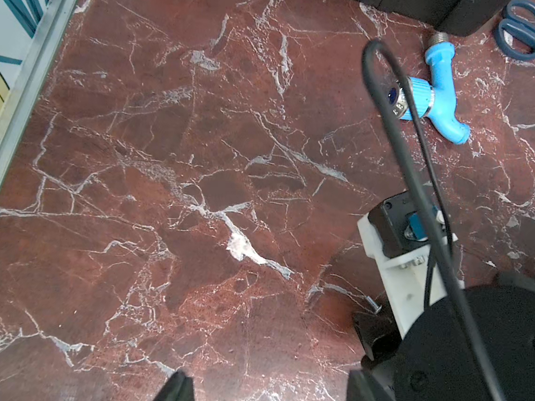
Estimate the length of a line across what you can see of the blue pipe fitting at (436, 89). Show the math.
Real span: about 9.2 cm
Edges: (429, 48), (446, 138)
Apparent span = sqrt((446 - 429)^2 + (138 - 48)^2) = 92 px
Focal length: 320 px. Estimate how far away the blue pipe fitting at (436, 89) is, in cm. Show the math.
Depth = focal length * real span / apparent span = 320 * 9.2 / 92 = 32.0 cm
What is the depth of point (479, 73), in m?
0.35
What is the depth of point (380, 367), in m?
0.19
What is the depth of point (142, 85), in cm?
31.5
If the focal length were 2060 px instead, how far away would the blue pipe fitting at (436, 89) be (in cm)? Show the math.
Depth = focal length * real span / apparent span = 2060 * 9.2 / 92 = 206.0 cm
